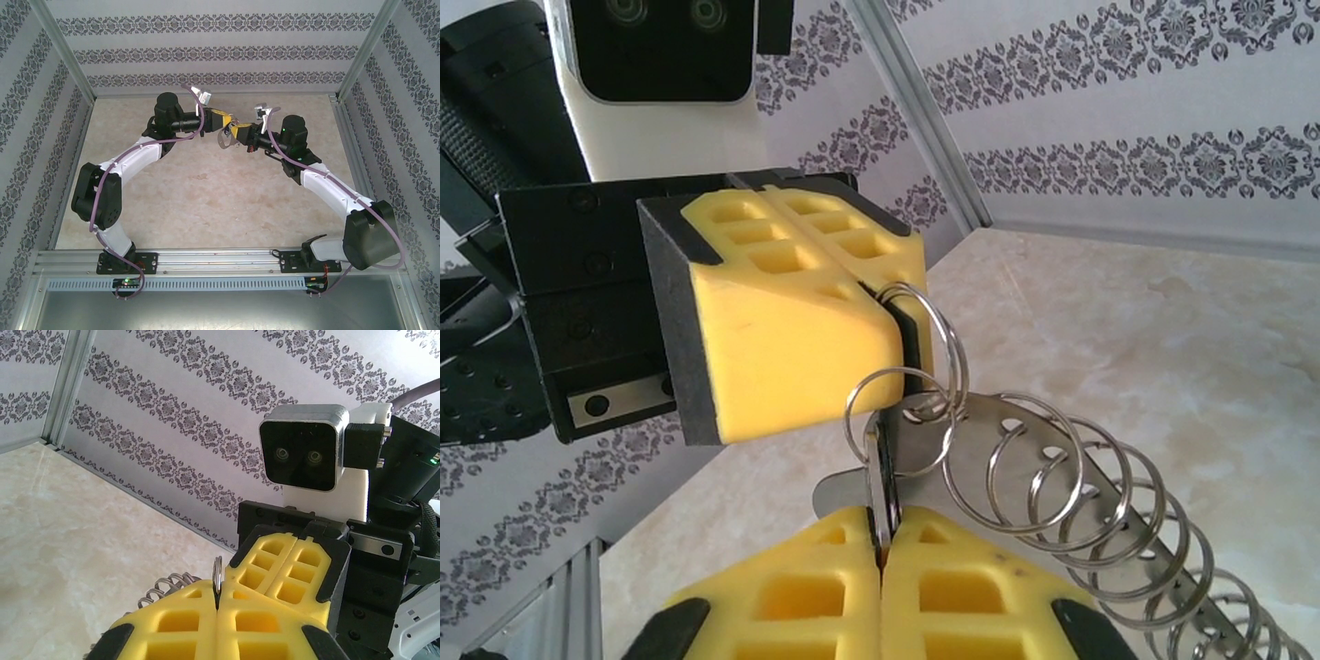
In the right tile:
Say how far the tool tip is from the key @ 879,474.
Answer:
About 1.5 centimetres.
